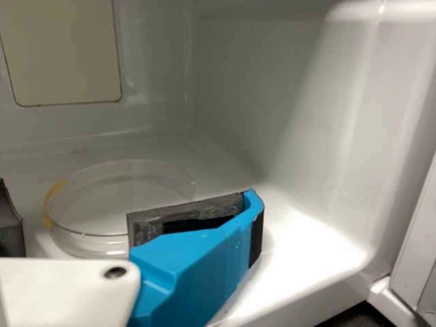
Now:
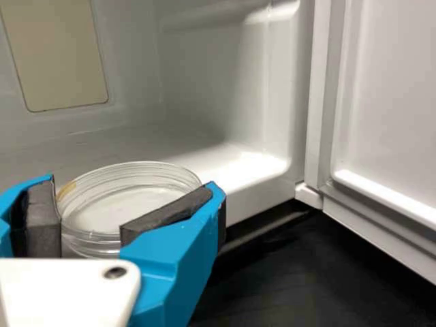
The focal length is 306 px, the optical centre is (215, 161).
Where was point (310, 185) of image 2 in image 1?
[401, 295]
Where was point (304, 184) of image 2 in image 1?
[388, 286]
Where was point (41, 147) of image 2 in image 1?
[26, 152]
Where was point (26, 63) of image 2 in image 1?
[17, 43]
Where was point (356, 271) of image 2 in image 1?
out of view
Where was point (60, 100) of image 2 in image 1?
[58, 94]
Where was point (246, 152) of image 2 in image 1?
[296, 211]
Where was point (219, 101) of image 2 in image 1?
[264, 127]
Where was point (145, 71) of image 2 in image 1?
[172, 69]
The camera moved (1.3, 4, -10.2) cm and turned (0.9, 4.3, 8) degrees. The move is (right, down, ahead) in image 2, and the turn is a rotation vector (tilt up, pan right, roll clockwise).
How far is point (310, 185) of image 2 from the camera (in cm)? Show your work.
In image 1: (401, 295)
Lens distortion: small
With the camera's turn undone = (401, 295) rotated by (-0.9, -4.3, -8) degrees = (388, 270)
Shift in y = 270 - 185 = 85 px
Pixels from centre = 270 - 161 = 109 px
Depth = (focal length * move down - pixels from centre * move ahead) / shift = (306 * 4 - 109 * (-10.2)) / 85 = (1224 - (-1111.8)) / 85 = 2335.8 / 85 = 27.5 cm
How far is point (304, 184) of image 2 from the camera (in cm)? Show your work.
In image 1: (388, 286)
Lens distortion: small
With the camera's turn undone = (388, 286) rotated by (-0.9, -4.3, -8) degrees = (375, 264)
Shift in y = 264 - 184 = 80 px
Pixels from centre = 264 - 161 = 103 px
Depth = (focal length * move down - pixels from centre * move ahead) / shift = (306 * 4 - 103 * (-10.2)) / 80 = (1224 - (-1050.6)) / 80 = 2274.6 / 80 = 28.4 cm
